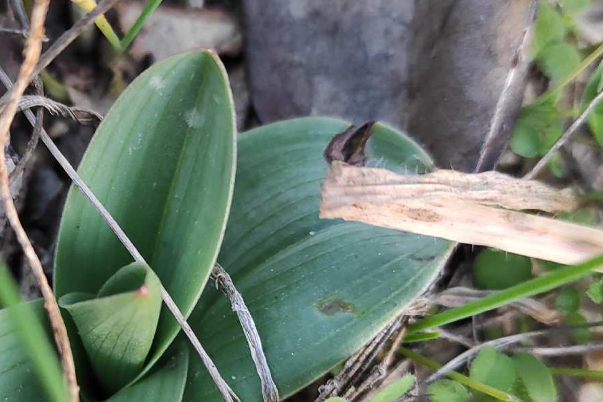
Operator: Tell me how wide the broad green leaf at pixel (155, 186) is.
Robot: About 19 millimetres across.
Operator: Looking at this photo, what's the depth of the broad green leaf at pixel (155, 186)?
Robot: Estimated at 135 millimetres.
